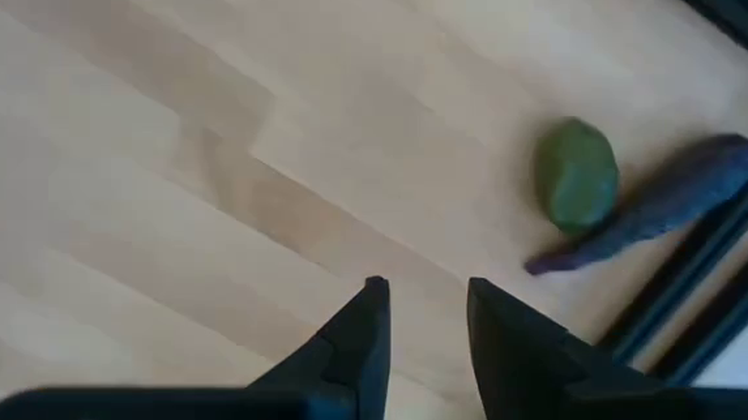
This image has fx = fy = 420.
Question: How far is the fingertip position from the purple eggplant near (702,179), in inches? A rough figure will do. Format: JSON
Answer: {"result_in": 11}

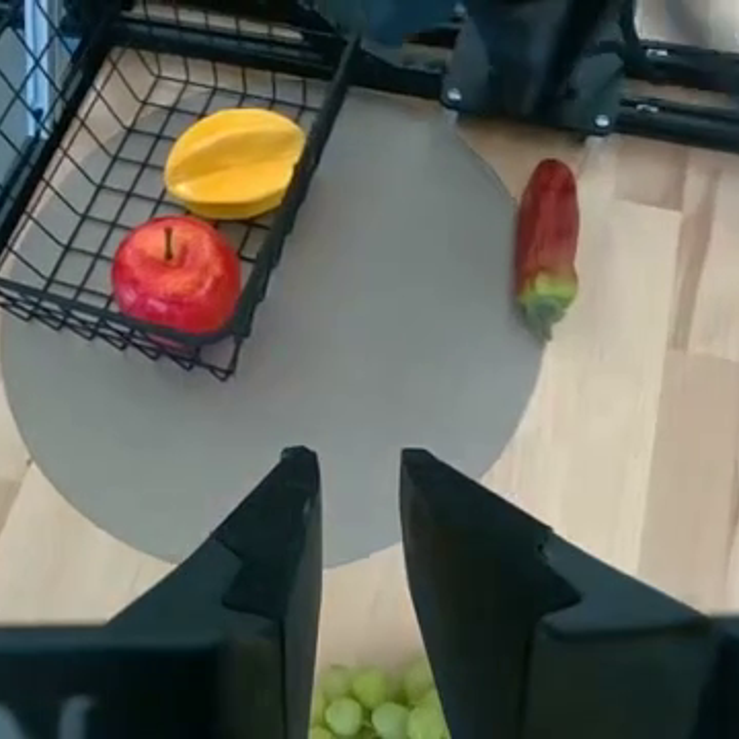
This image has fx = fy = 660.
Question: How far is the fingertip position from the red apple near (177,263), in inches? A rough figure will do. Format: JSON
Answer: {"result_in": 12}

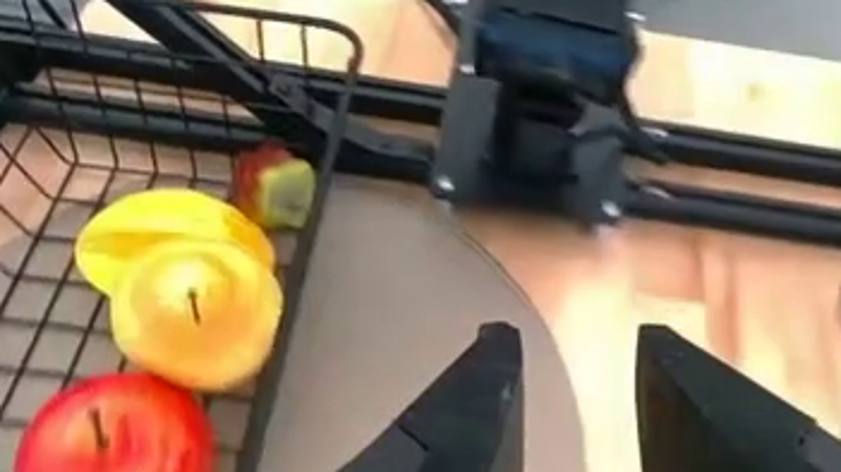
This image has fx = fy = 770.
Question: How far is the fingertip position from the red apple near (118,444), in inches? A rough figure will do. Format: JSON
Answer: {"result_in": 11}

